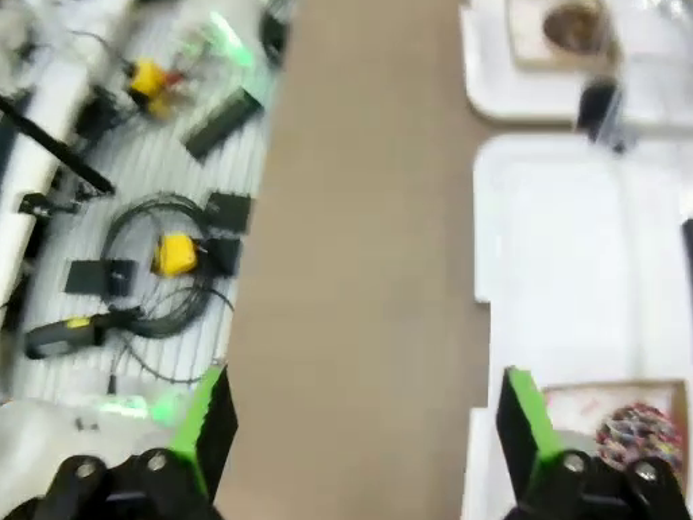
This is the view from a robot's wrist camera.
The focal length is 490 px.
How far from the camera would you say the sprinkled donut @ column 634, row 430 is (cm)? -> around 34.9 cm
Say whether point column 54, row 364 sits closer to the lens than point column 476, row 53 does. -> no
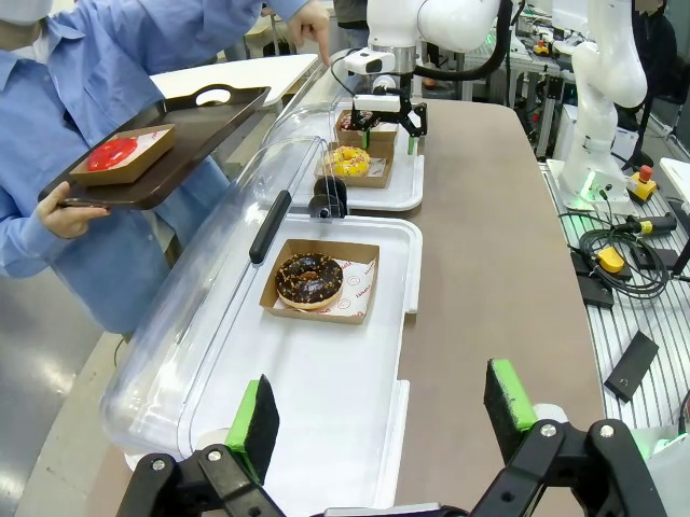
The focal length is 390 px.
How far from the camera would you say the chocolate donut @ column 309, row 278 is (cm)? -> around 54.3 cm
Say whether point column 33, row 89 sits closer to the lens than point column 107, row 296 does. -> yes
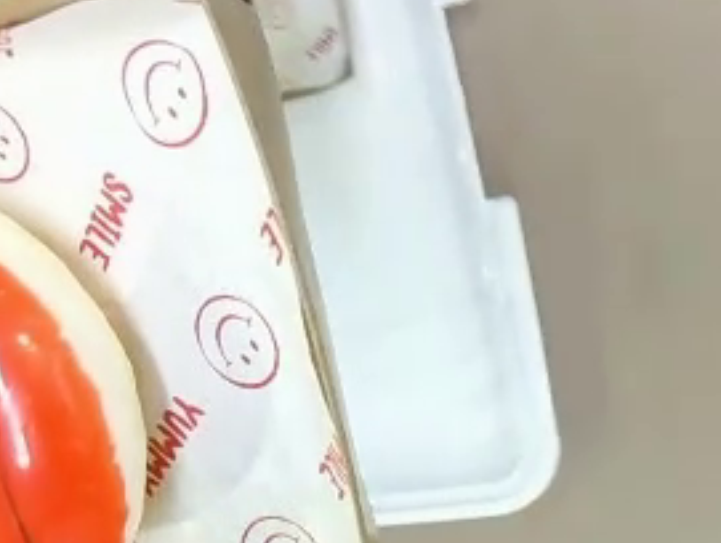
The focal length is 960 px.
How far from the camera would you say point column 357, row 387 is (cm)? -> around 51.3 cm
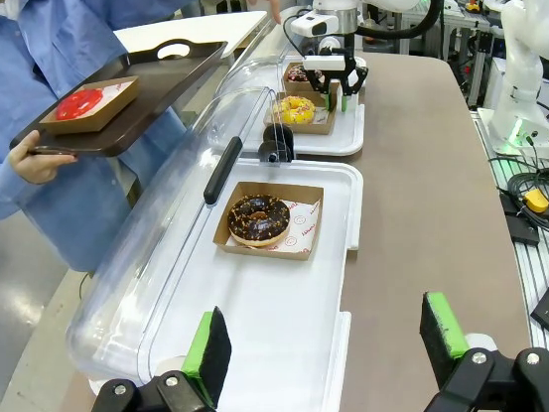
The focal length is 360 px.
How far from the camera would you say the chocolate donut @ column 259, row 217 is (cm)? -> around 54.4 cm
